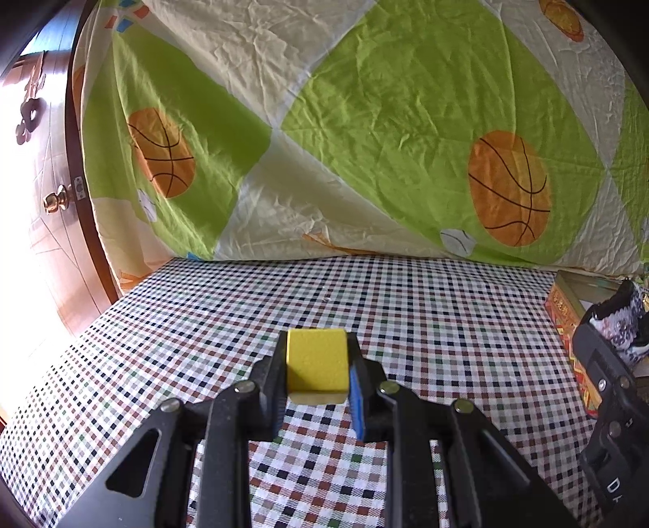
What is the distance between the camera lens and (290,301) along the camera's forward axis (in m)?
0.292

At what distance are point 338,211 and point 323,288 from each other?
0.353 ft

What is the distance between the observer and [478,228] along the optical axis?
28.0 cm

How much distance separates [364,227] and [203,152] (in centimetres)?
25.6

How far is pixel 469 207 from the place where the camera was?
0.872 feet

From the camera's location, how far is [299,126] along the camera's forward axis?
0.268 meters

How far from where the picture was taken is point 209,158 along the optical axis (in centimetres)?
29.7

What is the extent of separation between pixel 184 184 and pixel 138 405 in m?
0.306

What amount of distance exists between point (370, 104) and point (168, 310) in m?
0.358

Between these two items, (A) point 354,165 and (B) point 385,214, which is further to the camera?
(B) point 385,214

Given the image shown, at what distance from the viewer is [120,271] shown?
1.338 ft

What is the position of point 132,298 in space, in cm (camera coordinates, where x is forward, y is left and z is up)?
(31.9, 29.8, -3.3)

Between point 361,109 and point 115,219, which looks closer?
point 361,109

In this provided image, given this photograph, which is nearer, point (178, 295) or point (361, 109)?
point (361, 109)

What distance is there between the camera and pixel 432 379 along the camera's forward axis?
0.177m

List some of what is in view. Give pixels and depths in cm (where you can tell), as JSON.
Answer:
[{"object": "checkered tablecloth", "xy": [242, 317], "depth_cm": 27.0}, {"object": "headband", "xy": [624, 320]}, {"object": "tin", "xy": [567, 308]}, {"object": "yellow foam block", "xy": [316, 365], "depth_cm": 9.2}, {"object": "wooden door", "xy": [48, 183]}]

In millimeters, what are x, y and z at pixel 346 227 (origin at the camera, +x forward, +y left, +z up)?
(341, -41, 71)

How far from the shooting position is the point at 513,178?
0.747 feet
